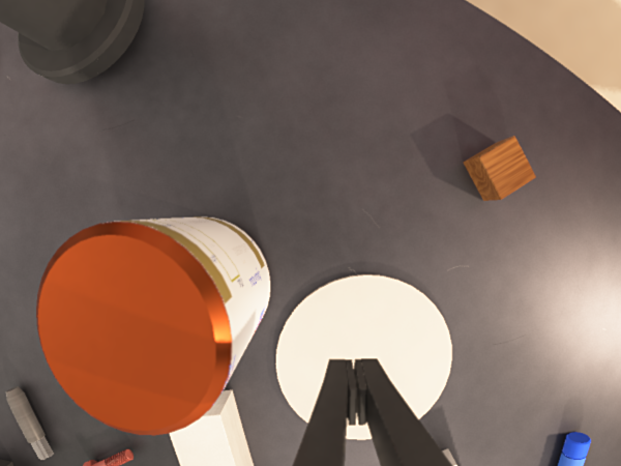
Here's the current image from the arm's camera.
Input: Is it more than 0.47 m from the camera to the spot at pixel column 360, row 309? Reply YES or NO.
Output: NO
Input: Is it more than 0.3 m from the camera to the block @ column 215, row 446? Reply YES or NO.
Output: NO
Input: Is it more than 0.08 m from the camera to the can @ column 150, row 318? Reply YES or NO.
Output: YES
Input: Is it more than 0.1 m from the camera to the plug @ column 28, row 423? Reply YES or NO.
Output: YES
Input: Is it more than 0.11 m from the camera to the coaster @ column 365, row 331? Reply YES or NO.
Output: YES
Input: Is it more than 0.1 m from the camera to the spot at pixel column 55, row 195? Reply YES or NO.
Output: YES
